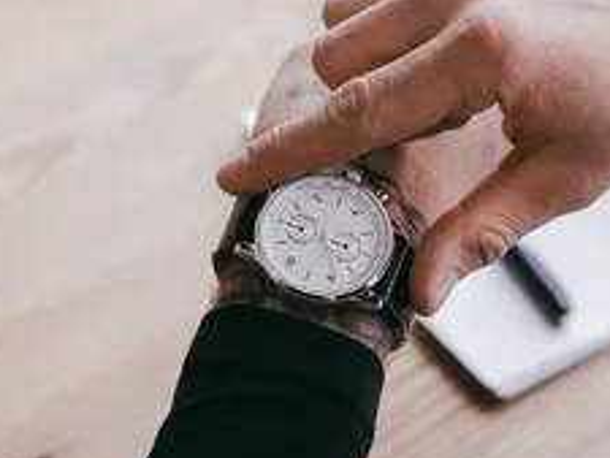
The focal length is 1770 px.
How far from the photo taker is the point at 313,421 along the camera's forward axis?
745 millimetres

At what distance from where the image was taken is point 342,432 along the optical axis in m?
0.75

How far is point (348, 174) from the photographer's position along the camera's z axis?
81 centimetres

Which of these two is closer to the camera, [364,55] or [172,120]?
[364,55]

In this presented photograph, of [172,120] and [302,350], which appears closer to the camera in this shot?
[302,350]

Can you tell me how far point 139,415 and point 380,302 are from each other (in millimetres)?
134

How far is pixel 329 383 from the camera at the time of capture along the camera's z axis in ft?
2.49

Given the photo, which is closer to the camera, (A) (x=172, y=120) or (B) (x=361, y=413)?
(B) (x=361, y=413)

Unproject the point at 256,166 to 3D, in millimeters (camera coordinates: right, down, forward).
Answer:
(-22, -28, 809)

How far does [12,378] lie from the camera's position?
0.85 metres

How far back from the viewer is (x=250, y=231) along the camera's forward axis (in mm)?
806

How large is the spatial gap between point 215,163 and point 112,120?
0.21 ft

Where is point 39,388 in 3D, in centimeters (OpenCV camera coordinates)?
(-13, 8, 84)

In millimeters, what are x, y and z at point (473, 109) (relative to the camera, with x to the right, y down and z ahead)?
(76, -54, 801)

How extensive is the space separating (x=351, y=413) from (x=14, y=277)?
222 millimetres

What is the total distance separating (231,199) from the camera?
0.92m

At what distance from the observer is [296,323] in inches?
30.5

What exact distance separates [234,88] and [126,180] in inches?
3.7

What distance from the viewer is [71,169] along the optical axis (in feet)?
3.11

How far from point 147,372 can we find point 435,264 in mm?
168

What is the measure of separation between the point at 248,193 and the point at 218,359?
0.09 meters
